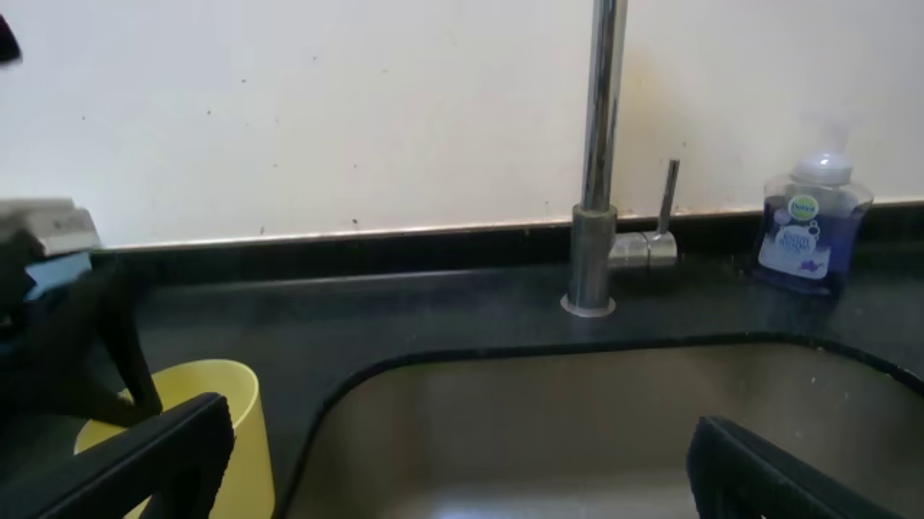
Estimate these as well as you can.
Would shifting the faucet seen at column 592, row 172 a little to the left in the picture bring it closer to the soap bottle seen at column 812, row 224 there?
no

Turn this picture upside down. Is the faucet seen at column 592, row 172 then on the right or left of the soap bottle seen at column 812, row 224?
right

